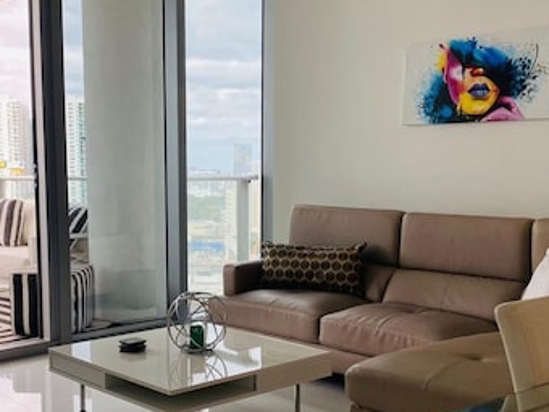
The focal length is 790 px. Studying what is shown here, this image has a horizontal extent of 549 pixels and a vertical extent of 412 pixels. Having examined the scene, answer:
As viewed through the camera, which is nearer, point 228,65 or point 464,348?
point 464,348

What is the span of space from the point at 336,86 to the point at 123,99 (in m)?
1.44

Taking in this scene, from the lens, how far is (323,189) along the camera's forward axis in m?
5.31

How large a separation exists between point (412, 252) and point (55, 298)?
2237 mm

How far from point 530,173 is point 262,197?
256 centimetres

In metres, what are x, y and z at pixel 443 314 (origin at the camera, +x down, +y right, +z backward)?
(0.53, 0.83, -3.93)

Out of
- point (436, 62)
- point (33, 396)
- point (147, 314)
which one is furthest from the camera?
point (147, 314)

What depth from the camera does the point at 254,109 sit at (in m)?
6.43

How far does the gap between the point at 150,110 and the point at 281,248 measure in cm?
156

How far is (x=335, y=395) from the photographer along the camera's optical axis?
4.04m

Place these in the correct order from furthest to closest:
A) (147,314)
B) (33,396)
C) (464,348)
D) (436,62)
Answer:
(147,314) > (436,62) > (33,396) > (464,348)

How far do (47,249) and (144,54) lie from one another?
157 centimetres

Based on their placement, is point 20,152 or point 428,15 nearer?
point 428,15

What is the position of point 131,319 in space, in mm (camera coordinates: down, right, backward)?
(806, -1021, -5537)

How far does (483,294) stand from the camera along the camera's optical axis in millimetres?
4037

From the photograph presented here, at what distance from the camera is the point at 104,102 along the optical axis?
5.30 meters

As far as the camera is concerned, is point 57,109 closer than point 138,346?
No

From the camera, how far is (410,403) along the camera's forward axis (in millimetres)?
2815

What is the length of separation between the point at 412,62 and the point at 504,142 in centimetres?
76

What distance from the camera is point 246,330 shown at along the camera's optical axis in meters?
4.31

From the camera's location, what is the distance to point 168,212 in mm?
5731

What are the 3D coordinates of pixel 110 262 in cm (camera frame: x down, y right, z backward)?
(39, -114, -541)

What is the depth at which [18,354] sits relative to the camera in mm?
4755
